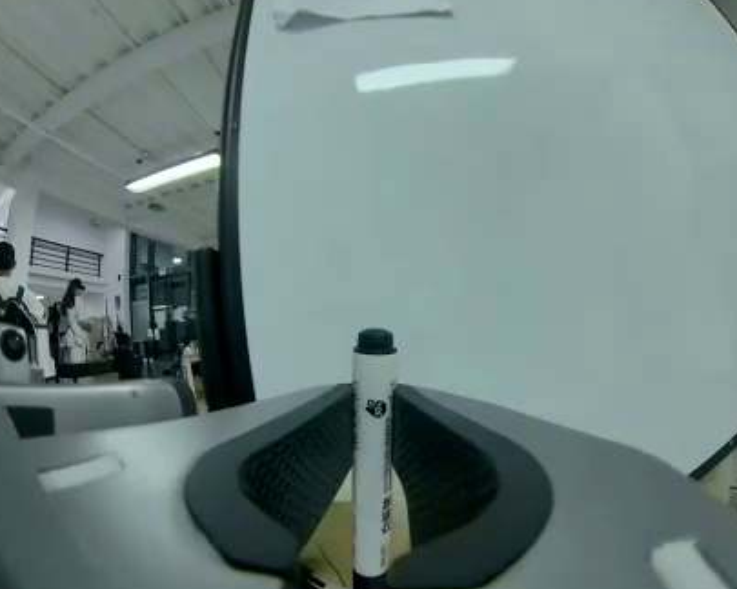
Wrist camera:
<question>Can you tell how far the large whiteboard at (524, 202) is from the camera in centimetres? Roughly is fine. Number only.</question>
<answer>18</answer>
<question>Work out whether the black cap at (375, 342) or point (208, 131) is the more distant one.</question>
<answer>point (208, 131)</answer>
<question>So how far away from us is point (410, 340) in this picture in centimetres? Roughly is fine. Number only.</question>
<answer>19</answer>
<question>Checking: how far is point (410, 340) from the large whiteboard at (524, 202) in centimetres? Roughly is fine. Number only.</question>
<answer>13</answer>
